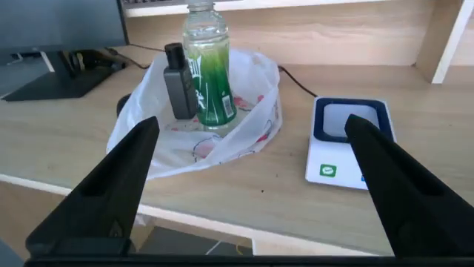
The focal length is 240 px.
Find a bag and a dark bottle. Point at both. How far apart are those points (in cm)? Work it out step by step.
Bag: pixel (191, 149), depth ~ 36.5 cm
Dark bottle: pixel (176, 73), depth ~ 38.0 cm
Offset across the image ~ 12.1 cm
Depth offset = 38.0 - 36.5 = 1.5 cm
Total distance = sqrt(offset across the image**2 + depth offset**2) = sqrt(12.1**2 + 1.5**2) = 12.2 cm
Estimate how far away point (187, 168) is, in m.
0.324
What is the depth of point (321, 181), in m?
0.267
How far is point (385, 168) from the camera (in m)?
0.095
